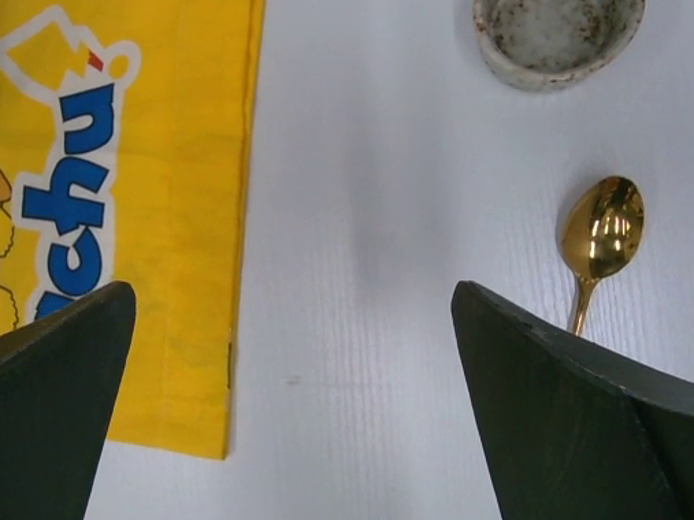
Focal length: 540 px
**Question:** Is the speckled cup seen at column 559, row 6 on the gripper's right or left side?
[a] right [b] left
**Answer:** a

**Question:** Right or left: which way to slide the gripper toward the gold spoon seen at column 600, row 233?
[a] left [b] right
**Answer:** b

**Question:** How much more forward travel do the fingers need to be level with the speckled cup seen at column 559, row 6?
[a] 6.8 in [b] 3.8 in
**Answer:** a

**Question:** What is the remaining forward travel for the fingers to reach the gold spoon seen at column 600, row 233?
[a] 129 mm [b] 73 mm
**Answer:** b

